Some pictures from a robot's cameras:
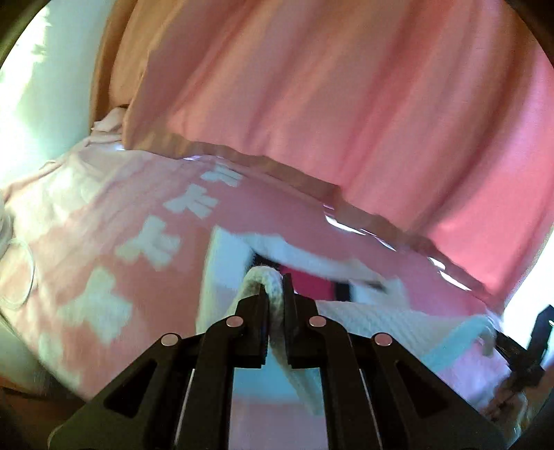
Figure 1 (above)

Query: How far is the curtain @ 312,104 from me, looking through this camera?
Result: 18 inches
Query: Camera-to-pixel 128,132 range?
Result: 15 inches
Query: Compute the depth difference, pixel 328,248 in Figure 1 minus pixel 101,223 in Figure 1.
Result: 8 inches
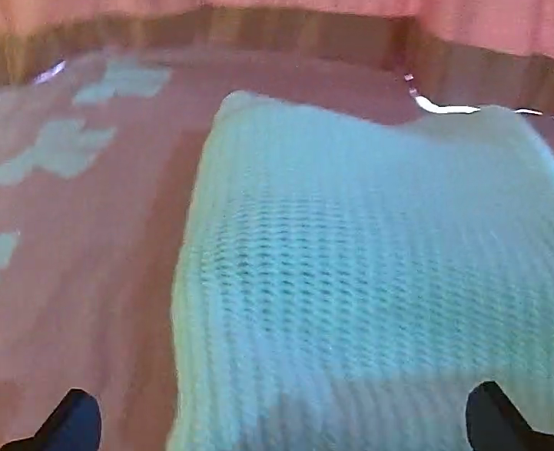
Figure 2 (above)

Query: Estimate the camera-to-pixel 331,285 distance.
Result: 7 inches
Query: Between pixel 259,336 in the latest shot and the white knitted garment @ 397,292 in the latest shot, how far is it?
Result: 2 inches
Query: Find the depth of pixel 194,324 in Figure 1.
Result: 9 inches
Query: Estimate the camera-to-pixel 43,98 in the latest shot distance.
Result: 18 inches
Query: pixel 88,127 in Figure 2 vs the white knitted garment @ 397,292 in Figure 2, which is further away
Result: pixel 88,127 in Figure 2
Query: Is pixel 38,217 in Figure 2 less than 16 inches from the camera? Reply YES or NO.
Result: YES
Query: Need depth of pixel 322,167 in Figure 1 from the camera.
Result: 22 inches
